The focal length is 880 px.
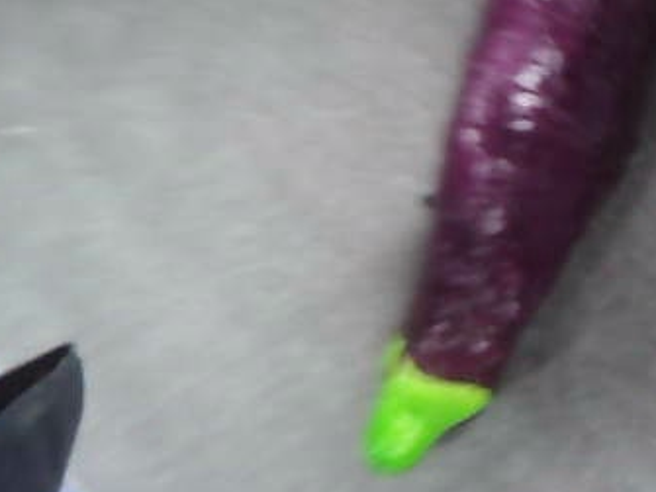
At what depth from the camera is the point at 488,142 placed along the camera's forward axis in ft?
0.511

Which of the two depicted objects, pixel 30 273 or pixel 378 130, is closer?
pixel 378 130

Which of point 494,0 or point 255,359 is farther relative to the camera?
point 255,359

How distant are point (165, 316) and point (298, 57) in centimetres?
6.9

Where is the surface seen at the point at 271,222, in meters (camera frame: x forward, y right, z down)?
(0.203, -0.013, -0.005)

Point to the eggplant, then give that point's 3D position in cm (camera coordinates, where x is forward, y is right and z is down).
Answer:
(580, 26), at (14.6, 4.3, -3.7)

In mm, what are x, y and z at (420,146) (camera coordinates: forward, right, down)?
(191, 20, -22)

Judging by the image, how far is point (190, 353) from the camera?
0.212m

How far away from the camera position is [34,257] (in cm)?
22.4

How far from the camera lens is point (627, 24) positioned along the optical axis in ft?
0.482

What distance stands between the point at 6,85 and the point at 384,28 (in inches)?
3.79

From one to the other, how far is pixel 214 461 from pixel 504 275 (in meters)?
0.090

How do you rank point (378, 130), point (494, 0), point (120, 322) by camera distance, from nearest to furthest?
point (494, 0), point (378, 130), point (120, 322)

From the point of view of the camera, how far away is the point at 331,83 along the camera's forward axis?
0.641ft

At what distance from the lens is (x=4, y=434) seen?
110mm

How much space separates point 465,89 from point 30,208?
4.65 inches

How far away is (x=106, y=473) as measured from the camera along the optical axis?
0.222 metres

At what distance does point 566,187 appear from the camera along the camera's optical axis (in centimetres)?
15.6
